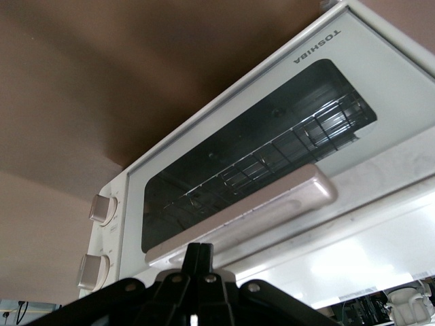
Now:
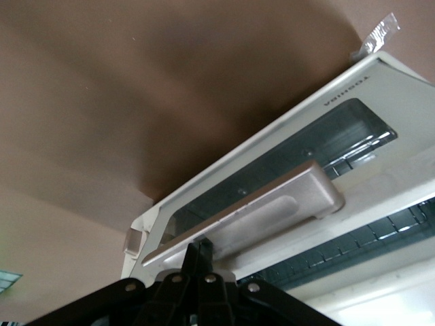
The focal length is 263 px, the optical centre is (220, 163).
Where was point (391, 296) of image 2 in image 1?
[349, 242]
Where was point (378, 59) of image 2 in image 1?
[347, 7]
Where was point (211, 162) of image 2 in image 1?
[180, 125]
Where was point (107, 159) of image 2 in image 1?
[67, 123]
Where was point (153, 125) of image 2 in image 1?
[115, 84]
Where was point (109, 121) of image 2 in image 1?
[65, 79]
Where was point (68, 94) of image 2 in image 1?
[11, 45]
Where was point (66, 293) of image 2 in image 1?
[39, 266]
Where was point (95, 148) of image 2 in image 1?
[52, 110]
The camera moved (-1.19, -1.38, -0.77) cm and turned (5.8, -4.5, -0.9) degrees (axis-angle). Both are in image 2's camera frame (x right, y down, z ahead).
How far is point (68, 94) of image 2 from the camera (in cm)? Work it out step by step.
Match in image 1: (11, 45)
Lens distortion: small
With the camera's turn undone = (11, 45) rotated by (-5.8, 4.5, 0.9) degrees = (51, 78)
Parallax in x = 51 - 68 = -17 px
Pixels from centre = 51 - 220 = -169 px
Depth = (focal length * move right - pixels from centre * move ahead) / parallax = (263 * (-1.19) - (-169) * (-0.77)) / (-17) = (-312.97 - 130.13) / (-17) = -443.1 / (-17) = 26.1 cm
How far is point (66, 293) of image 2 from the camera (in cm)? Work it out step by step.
Match in image 1: (39, 266)
Lens distortion: small
With the camera's turn undone = (39, 266) rotated by (-5.8, 4.5, 0.9) degrees = (59, 289)
Parallax in x = 59 - 66 = -7 px, too small to triangulate
Estimated depth ~ 59.3 cm
